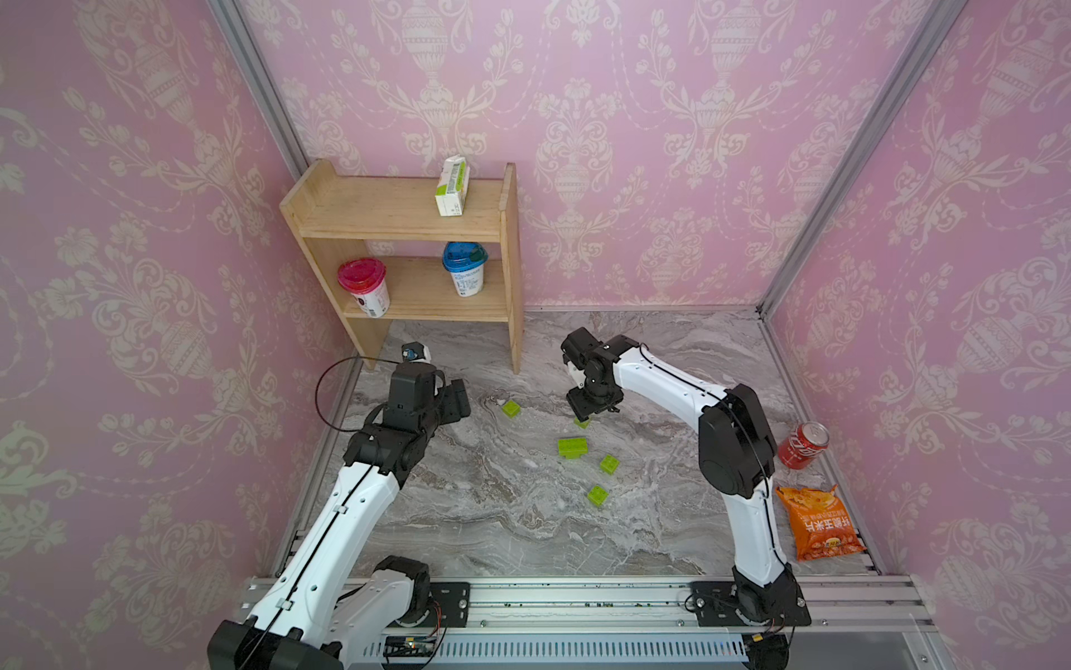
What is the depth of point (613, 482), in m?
0.90
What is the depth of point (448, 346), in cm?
114.8
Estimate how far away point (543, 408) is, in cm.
101.7
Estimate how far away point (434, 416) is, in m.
0.65
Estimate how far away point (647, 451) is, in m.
0.95
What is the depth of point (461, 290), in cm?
93.9
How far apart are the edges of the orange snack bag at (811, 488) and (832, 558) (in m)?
0.13
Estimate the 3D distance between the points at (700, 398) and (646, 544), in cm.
40.8
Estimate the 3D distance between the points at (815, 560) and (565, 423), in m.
0.56
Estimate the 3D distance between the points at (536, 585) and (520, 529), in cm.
10.5
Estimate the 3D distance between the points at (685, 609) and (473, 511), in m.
0.44
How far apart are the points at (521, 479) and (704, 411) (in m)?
0.48
